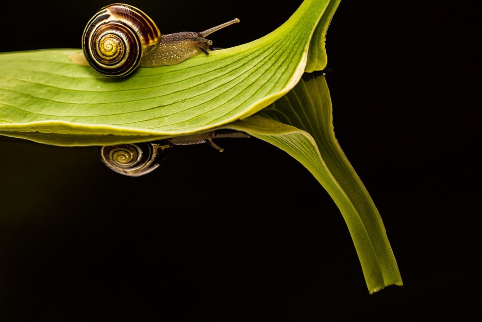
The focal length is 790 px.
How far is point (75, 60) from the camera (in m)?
0.225
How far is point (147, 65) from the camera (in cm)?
21.8
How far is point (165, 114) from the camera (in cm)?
20.2
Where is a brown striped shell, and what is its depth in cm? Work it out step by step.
Location: (118, 39)
Edges: (88, 62), (148, 17)
Span in pixels = sqrt((148 - 88)^2 + (62 - 17)^2) = 75 px
Physical span: about 2.0 cm
Distance = focal length * physical span / span in pixels = 790 * 2.0 / 75 = 21.1 cm
